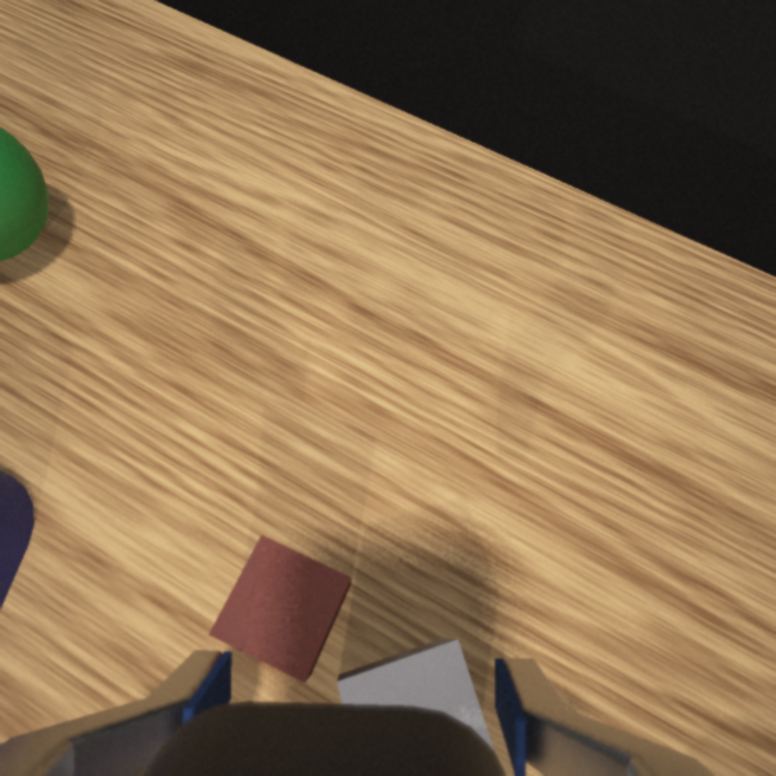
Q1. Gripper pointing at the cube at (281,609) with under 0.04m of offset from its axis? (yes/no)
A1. yes

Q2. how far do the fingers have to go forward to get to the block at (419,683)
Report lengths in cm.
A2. 1.4cm

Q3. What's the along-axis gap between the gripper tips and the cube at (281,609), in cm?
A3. 1.5cm

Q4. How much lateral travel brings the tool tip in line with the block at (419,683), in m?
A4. right by 0.015m

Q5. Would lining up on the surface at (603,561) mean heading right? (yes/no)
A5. yes

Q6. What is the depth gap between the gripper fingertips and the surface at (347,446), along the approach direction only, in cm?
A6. 6.7cm

